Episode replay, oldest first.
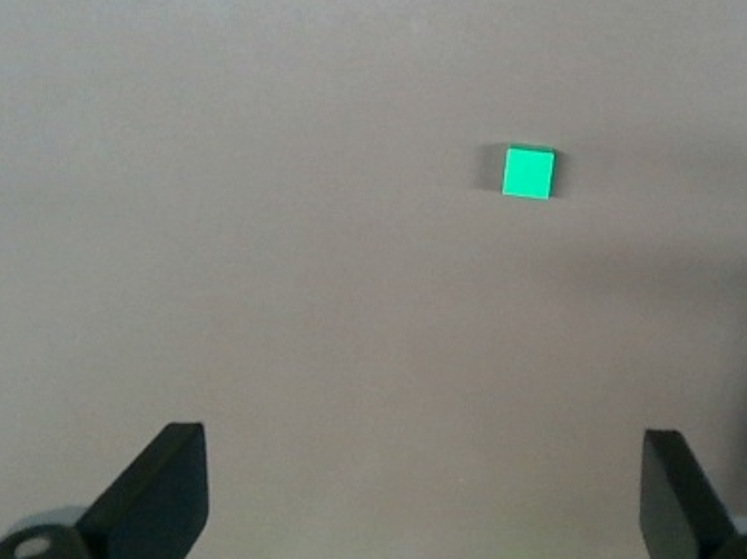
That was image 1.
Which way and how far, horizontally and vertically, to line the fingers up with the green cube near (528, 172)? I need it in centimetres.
Right: 5.2 cm and up: 4.5 cm
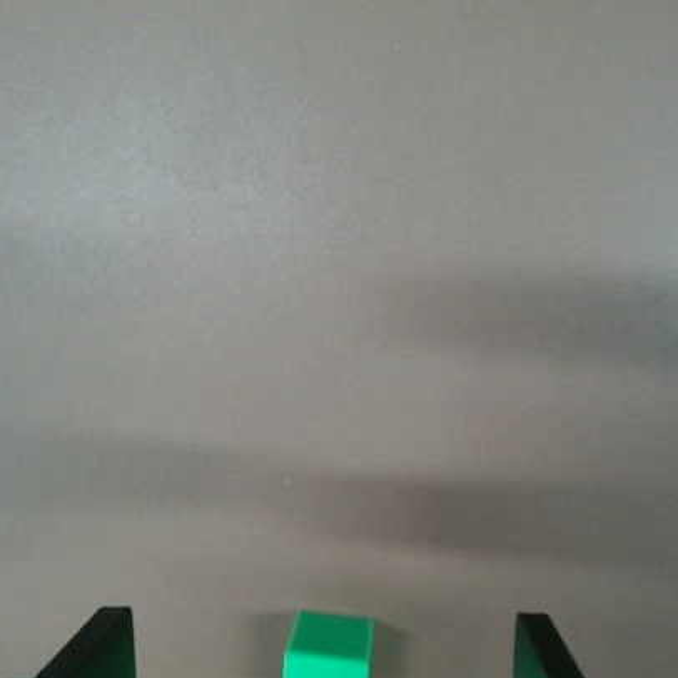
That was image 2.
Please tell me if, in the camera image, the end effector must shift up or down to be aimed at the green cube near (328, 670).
Down
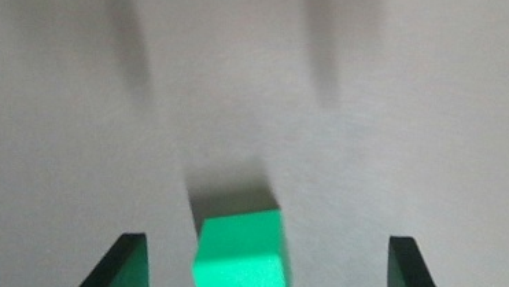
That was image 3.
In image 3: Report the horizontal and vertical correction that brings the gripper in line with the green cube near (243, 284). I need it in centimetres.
Left: 0.9 cm and down: 0.9 cm
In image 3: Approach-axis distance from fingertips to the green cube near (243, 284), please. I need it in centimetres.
About 1.4 cm
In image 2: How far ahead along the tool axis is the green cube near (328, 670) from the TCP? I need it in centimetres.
About 9.7 cm
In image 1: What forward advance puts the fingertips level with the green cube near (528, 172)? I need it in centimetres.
About 40.5 cm
